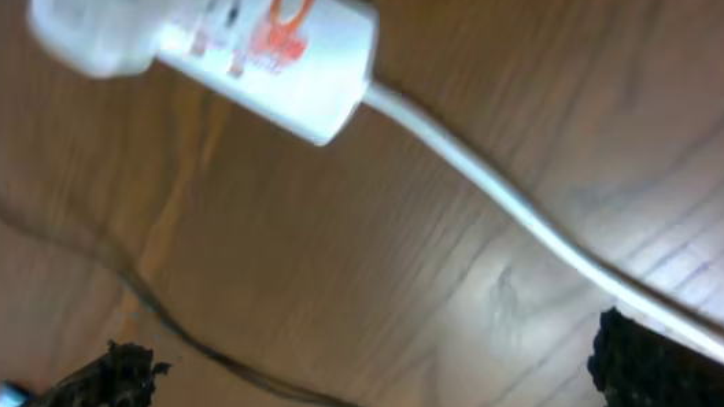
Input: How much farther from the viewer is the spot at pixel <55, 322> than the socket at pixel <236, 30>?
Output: Approximately 11.9 cm
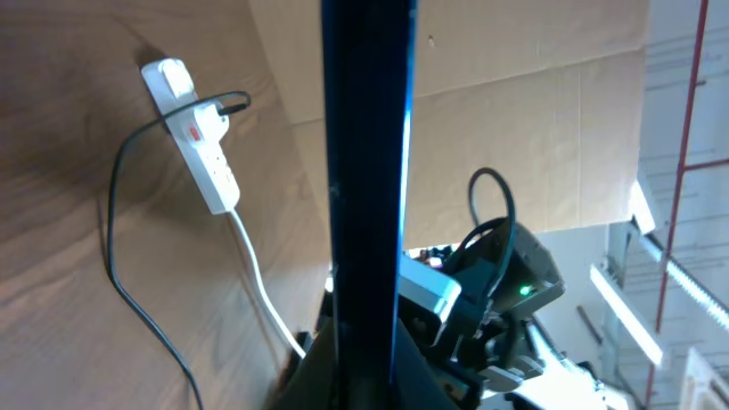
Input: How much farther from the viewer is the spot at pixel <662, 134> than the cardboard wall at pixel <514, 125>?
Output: Approximately 234.5 cm
